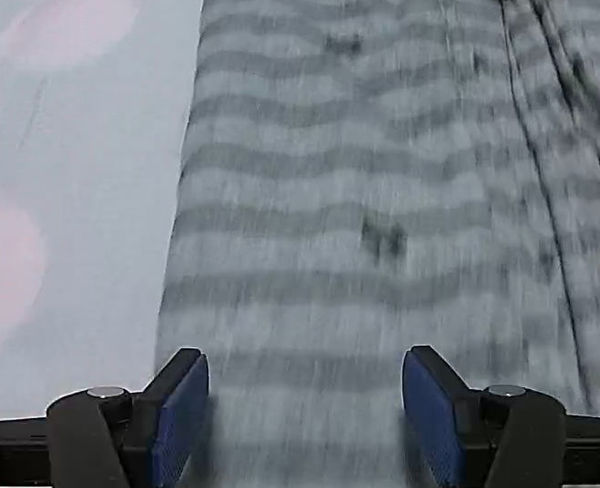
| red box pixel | Can't see any red box |
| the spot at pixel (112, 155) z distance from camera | 256mm |
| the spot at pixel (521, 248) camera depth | 233mm |
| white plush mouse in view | N |
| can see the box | N |
